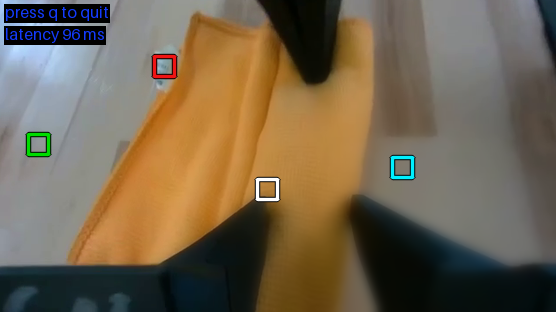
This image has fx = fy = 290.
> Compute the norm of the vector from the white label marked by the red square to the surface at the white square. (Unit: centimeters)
13.3 cm
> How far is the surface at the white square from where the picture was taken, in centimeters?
11.2 cm
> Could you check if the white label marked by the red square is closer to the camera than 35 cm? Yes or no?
yes
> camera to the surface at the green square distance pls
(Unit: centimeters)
19.5 cm
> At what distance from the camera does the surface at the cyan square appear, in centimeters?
13.7 cm
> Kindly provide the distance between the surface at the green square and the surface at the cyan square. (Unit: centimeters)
23.2 cm
